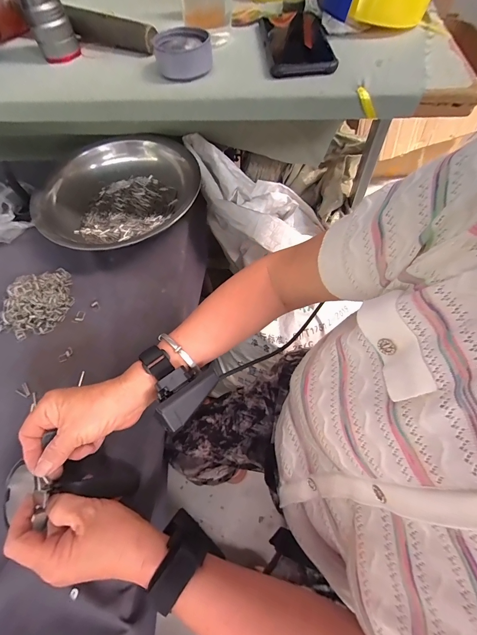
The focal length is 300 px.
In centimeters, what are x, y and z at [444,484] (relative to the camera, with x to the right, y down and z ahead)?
(11.7, 9.5, 16.9)

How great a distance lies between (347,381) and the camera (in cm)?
24.7

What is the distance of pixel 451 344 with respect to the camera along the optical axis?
6.72 inches

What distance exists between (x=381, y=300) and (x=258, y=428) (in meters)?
0.29

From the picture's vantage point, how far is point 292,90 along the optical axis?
1.111 feet

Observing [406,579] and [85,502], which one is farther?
[85,502]

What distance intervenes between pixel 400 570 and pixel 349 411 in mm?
104

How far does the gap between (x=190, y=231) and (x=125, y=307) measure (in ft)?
0.60

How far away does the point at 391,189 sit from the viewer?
238 millimetres

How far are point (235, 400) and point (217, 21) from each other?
520 millimetres

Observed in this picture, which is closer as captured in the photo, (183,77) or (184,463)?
(183,77)

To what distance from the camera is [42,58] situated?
1.352 feet

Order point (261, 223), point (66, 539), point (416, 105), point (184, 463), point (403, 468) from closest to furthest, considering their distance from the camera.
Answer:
point (403, 468)
point (66, 539)
point (416, 105)
point (184, 463)
point (261, 223)

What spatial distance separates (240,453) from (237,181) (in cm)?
49.3

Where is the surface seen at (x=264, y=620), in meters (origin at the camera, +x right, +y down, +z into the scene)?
(0.020, 0.236, 0.231)

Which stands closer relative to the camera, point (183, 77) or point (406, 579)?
point (406, 579)

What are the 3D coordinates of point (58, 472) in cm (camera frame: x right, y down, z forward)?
(-17.9, 15.5, 29.6)

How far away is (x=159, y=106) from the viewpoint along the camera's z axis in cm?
35.2

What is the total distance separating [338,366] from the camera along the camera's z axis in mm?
267

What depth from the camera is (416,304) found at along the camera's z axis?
7.37 inches

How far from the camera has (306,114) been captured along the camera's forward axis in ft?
1.14

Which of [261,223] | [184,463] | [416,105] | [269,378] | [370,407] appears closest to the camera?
[370,407]

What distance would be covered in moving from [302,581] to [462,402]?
35.9 cm
